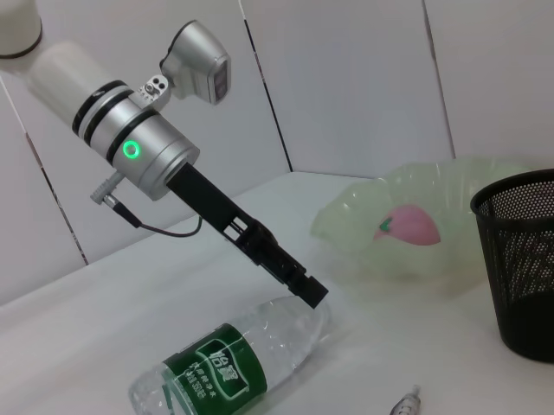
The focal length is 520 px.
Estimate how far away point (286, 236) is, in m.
0.699
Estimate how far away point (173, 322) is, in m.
0.565
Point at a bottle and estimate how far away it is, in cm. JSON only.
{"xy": [251, 354], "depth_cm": 37.8}
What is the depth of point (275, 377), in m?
0.389
